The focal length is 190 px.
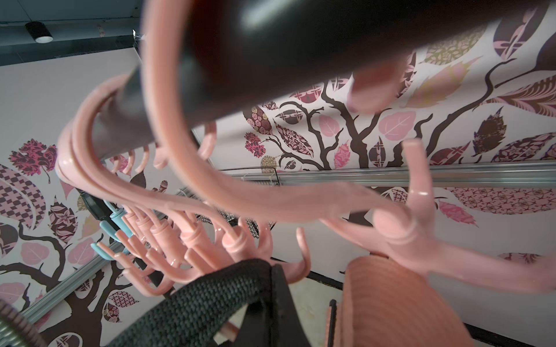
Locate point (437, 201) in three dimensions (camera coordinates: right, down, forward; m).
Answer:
(0.365, 0.071, 0.425)

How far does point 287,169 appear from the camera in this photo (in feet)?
1.97

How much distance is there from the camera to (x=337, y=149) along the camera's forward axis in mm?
484

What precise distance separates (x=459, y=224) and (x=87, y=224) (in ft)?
3.08

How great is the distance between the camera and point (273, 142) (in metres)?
0.58

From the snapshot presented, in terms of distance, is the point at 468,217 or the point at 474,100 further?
the point at 468,217

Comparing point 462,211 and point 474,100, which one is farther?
point 462,211

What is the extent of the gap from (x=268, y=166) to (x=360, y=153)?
0.29m

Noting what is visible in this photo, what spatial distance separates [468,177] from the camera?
1.129ft

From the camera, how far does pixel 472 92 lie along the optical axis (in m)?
0.31

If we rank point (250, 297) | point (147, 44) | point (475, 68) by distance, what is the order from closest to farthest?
1. point (147, 44)
2. point (250, 297)
3. point (475, 68)

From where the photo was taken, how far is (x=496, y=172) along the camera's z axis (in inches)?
12.76

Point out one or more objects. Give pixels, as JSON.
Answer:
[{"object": "strap", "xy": [195, 303]}, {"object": "pink hooks", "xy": [241, 240]}]

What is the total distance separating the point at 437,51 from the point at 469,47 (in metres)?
0.04

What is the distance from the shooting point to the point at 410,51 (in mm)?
62

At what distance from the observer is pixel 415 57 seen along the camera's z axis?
328mm

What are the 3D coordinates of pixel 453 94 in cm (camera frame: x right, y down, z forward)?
(30.6, -11.3, 32.5)

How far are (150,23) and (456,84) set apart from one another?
435 mm
